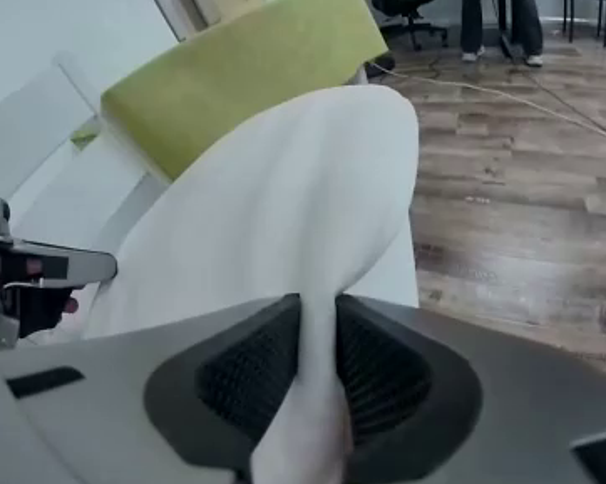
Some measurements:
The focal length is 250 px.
What distance separates the spot at pixel (143, 32) from the camera (millimetres)? No need to be exact. Return JSON.
=> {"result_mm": 679}
What distance separates the spot at pixel (312, 77) from the camera (millimetres)? No need to be exact. Return JSON.
=> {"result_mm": 592}
What distance separates the spot at pixel (377, 12) from the camera (millimetres)? No need to be exact. Return JSON.
=> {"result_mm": 1944}
What distance separates the spot at pixel (449, 34) from the camera (millimetres)? No need to be exact. Return JSON.
=> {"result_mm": 1668}
What distance separates the spot at pixel (426, 156) from the camera (millimetres)? No need to be exact. Return JSON.
=> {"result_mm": 1011}
What distance separates the spot at pixel (215, 138) from the camera (millimetres)? No need to be exact. Return JSON.
=> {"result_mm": 437}
